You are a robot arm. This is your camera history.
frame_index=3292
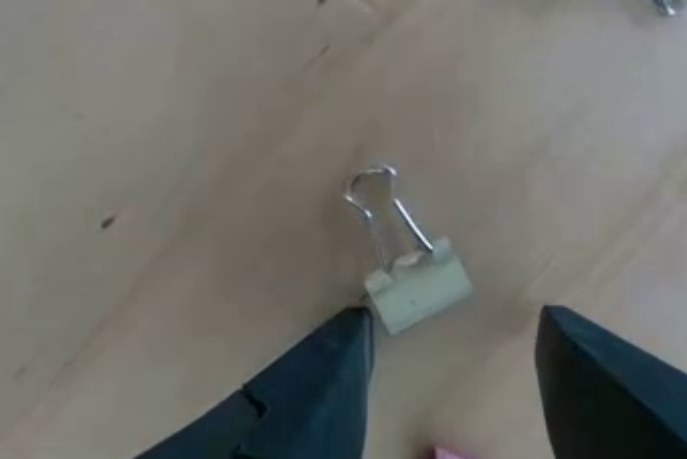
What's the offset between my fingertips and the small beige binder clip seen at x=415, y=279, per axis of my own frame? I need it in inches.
left by 0.1 inches, up by 0.4 inches, forward by 0.1 inches
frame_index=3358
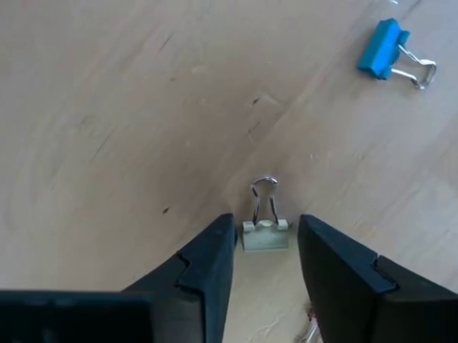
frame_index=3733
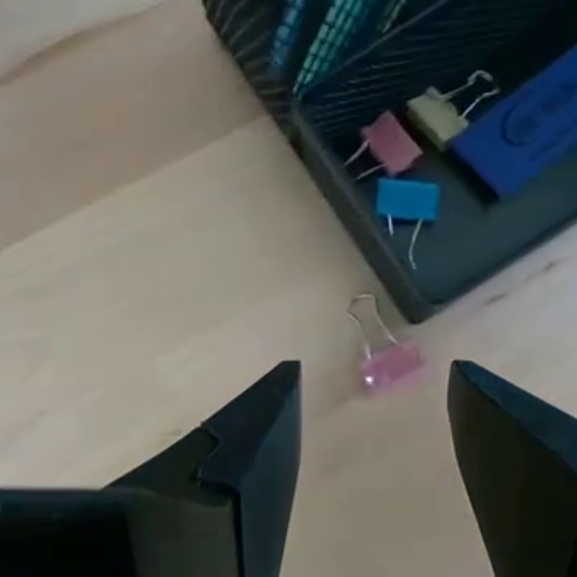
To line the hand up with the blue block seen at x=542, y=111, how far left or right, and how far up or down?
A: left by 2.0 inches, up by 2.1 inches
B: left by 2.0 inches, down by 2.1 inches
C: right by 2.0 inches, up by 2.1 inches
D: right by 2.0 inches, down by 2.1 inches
C
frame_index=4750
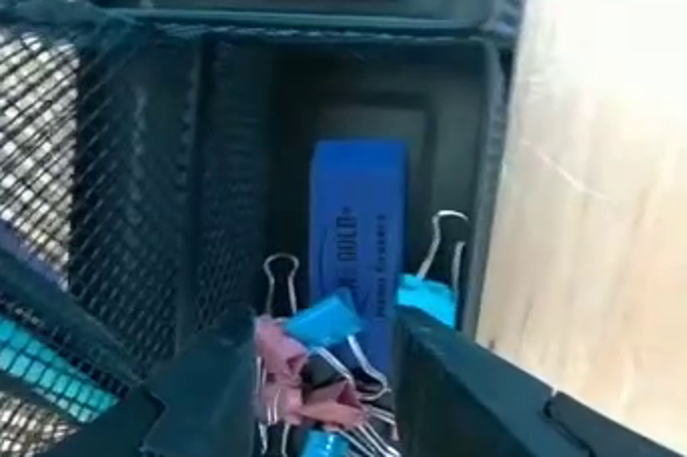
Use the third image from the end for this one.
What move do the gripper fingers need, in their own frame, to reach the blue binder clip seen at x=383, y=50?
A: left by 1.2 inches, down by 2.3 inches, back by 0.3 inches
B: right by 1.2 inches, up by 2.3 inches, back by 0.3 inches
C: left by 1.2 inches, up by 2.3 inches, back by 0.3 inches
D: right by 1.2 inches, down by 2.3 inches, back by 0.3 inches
B
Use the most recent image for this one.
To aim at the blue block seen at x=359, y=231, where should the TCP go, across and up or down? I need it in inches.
right by 0.6 inches, up by 0.1 inches
